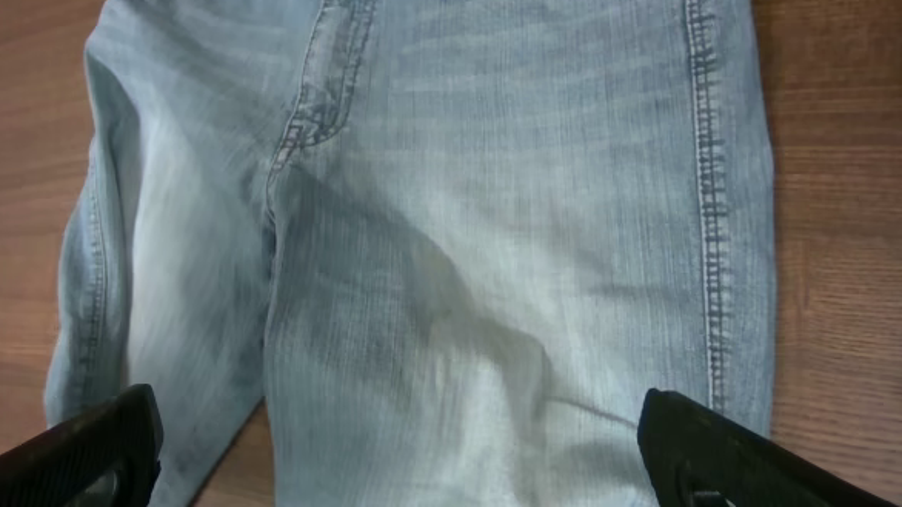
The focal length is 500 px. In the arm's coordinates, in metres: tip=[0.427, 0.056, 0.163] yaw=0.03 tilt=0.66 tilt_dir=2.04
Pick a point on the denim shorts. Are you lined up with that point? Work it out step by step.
Denim shorts: at (420, 238)
Spot straight below the gripper: (518, 348)
Offset right in the image: about -0.052 m
Offset up in the image: about 0.061 m
Image right, in the arm's axes = (cos(yaw), sin(yaw)) = (cos(0.03), sin(0.03)) = (1.000, 0.030)
Image up, in the arm's axes = (-sin(yaw), cos(yaw)) = (-0.030, 1.000)
Move = offset right * image right + offset up * image up = -0.052 * (1.000, 0.030) + 0.061 * (-0.030, 1.000) = (-0.054, 0.059) m
New position = tip + move = (0.427, 0.056) + (-0.054, 0.059) = (0.373, 0.115) m
Distance to move = sqrt((-0.054)^2 + 0.059^2) = 0.080 m
Lined up (within 0.02 m)? 0.080 >= 0.02, so no
